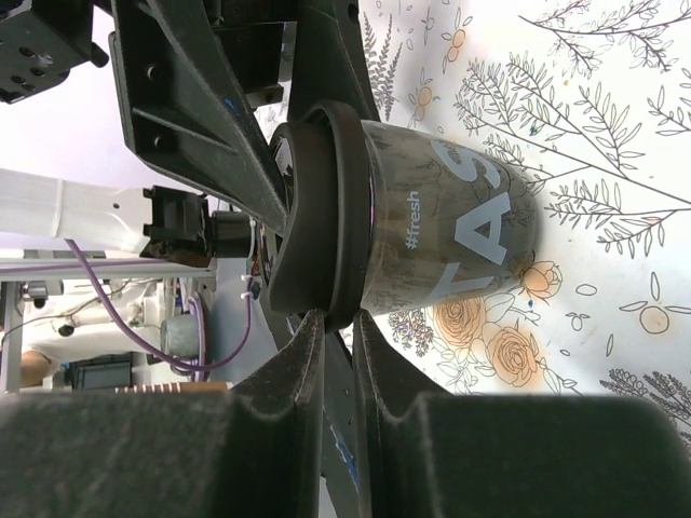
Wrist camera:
1. Checking: how far is pixel [28, 27] from my camera right now in centimetres?
about 21.2cm
2. distance from camera to pixel [511, 256] in centimetres?
about 17.6cm
3. Please tell me the depth of pixel [506, 316] as seen from the camera. Use centimetres.
about 19.9cm
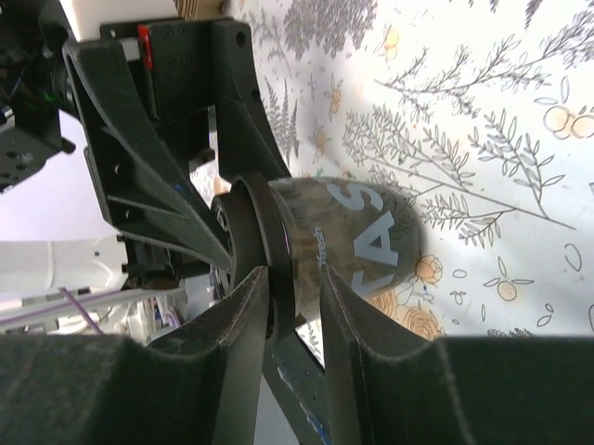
4. Checking: how far is pixel [389, 320] from my camera right now in centimetres?
about 8.9cm
5. distance from camera to pixel [463, 357] in centimetres?
about 3.2cm
6. Please tell me the depth of pixel [464, 200] as seen from the camera. Use centimetres.
about 18.2cm
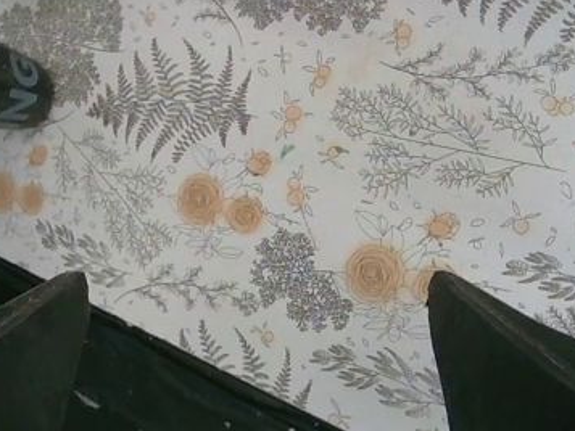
7. Checking: how far is pixel [340, 95] from my camera right now in centimetres?
about 44.5cm
8. distance from camera to pixel [103, 386] in centimetres?
about 51.7cm
9. Please tell me the depth of pixel [517, 344] as seen from the camera. Use centimetres.
about 10.0cm
